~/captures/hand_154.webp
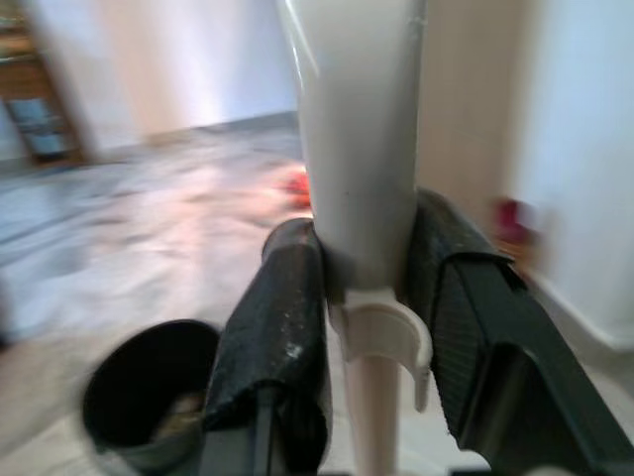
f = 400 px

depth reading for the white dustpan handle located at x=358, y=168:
3 inches
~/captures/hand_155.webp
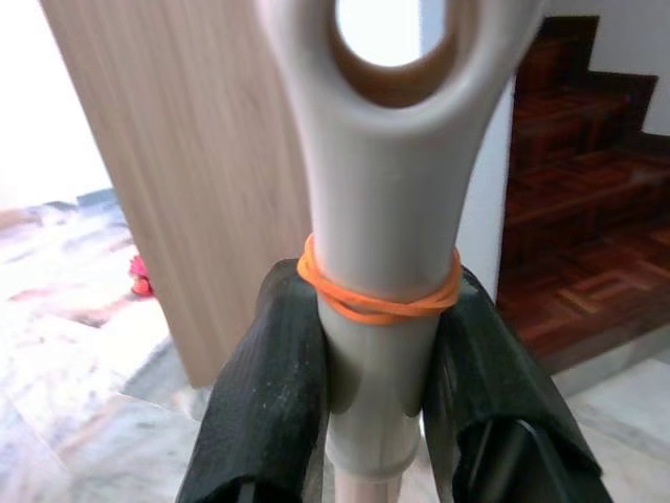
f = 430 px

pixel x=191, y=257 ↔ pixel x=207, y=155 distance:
9 inches
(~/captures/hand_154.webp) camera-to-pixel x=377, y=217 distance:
3 inches
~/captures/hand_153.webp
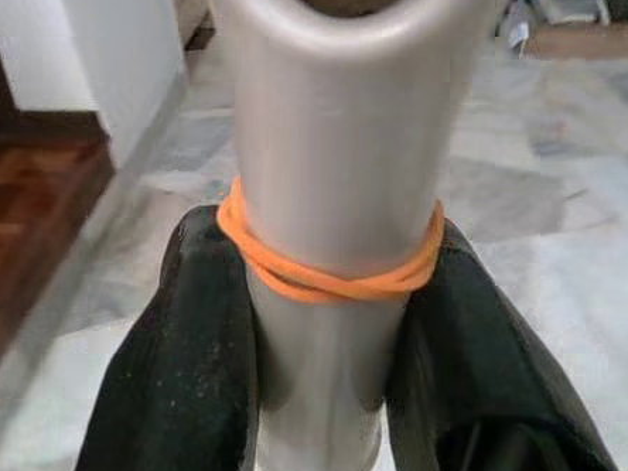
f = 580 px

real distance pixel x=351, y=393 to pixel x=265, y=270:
1 inch
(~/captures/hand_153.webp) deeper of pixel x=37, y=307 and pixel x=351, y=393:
Pixel x=37, y=307
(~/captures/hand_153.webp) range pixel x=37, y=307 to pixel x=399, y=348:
41 inches
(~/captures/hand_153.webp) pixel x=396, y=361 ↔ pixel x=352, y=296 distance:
1 inch
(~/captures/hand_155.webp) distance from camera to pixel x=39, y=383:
49 inches
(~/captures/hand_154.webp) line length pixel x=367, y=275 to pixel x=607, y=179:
38 inches
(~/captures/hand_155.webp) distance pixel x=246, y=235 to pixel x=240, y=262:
3 inches
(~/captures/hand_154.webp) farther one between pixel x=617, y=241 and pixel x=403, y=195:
Pixel x=617, y=241
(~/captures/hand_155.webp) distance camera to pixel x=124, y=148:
34 inches
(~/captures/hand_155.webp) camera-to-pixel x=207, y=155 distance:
36 inches
